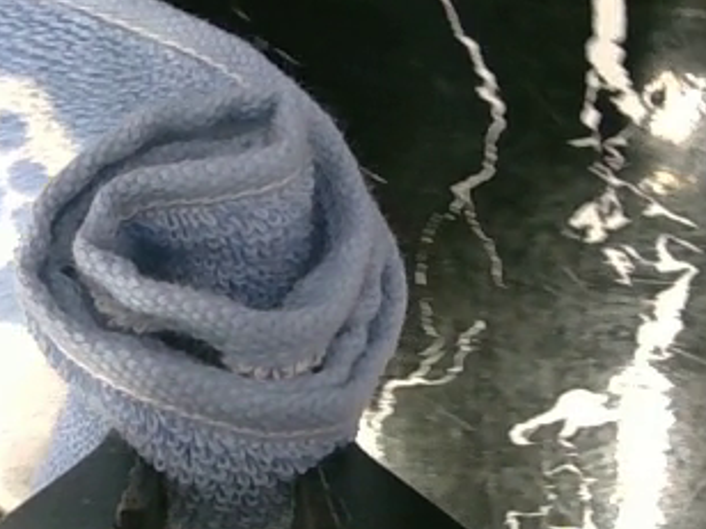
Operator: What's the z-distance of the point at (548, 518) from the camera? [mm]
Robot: Roughly 189 mm from the viewpoint.
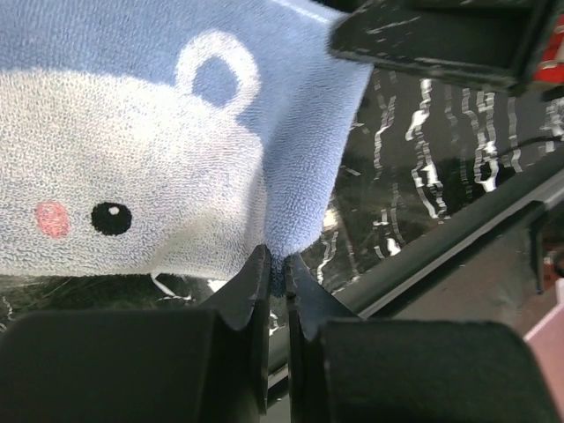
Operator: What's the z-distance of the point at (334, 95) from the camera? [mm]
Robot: Roughly 162 mm from the viewpoint.
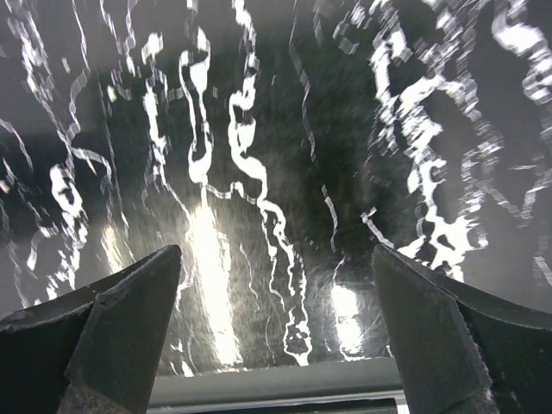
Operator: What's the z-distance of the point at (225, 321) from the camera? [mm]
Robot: Roughly 294 mm from the viewpoint.
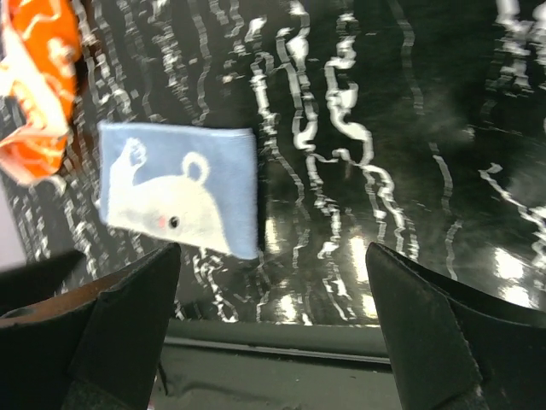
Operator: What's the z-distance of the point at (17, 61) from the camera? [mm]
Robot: Roughly 448 mm from the viewpoint.
